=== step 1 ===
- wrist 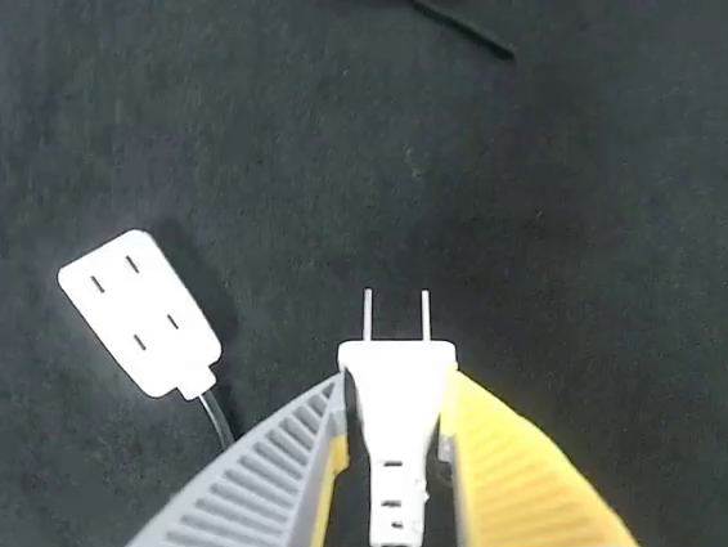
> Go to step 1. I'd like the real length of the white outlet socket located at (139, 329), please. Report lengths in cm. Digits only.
5.8
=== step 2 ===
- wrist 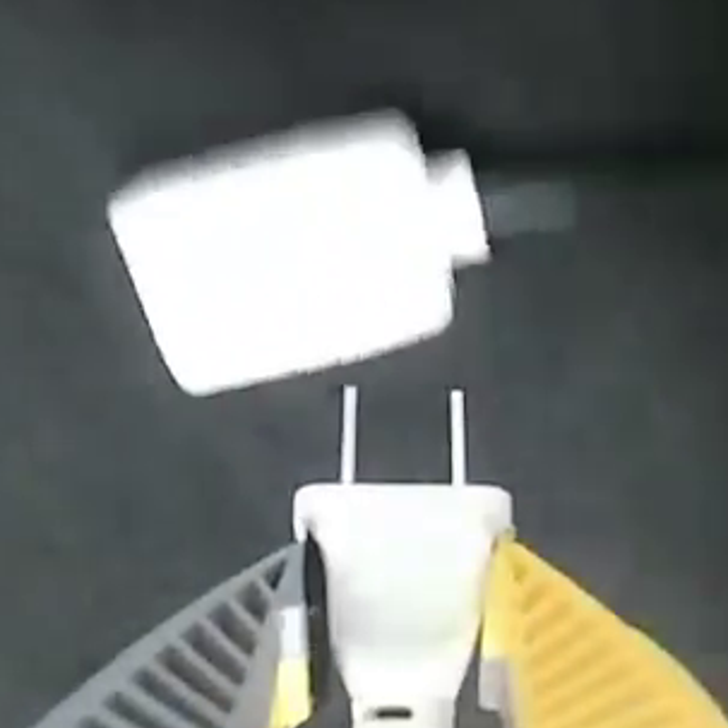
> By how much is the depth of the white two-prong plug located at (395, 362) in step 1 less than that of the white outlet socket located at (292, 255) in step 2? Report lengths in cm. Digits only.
5.1
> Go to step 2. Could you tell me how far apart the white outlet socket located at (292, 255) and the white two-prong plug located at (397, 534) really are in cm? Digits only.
6.8
